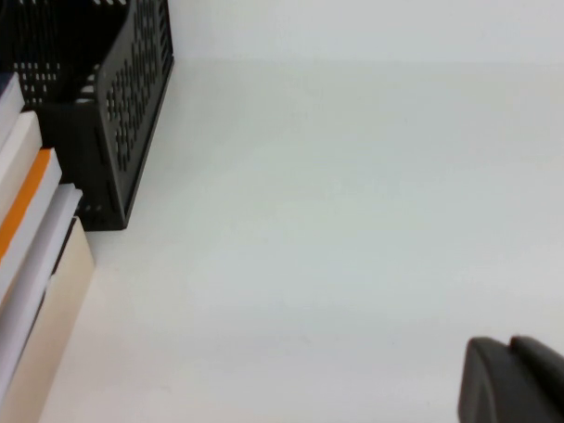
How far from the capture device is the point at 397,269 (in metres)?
0.35

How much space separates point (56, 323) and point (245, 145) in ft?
0.71

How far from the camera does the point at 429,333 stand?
31.4 cm

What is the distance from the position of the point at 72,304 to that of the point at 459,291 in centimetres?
22.5

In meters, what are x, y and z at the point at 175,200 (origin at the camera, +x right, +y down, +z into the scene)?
(-0.076, -0.008, 0.401)

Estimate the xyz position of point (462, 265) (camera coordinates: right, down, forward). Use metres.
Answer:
(0.114, 0.034, 0.356)

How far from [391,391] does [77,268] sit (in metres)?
0.19

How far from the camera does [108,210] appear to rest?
1.193 ft

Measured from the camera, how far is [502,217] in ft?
1.29

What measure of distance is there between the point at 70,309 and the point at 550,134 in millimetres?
398

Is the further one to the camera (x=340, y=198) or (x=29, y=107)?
(x=340, y=198)

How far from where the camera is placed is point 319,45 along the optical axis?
569mm

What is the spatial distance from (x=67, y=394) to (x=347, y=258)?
179 mm

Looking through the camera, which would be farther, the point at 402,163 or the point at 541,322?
the point at 402,163

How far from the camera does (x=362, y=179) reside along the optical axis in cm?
42.4

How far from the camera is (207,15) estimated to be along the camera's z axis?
1.800 ft

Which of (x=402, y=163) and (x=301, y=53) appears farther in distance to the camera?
(x=301, y=53)

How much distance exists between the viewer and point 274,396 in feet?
0.92

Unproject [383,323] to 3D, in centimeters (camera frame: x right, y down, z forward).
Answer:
(5.8, 6.4, 31.9)

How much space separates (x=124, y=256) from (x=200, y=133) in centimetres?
15.0

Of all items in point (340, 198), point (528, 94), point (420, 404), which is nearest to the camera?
point (420, 404)

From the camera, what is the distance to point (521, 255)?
14.34 inches

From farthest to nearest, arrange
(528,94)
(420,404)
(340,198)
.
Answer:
(528,94)
(340,198)
(420,404)
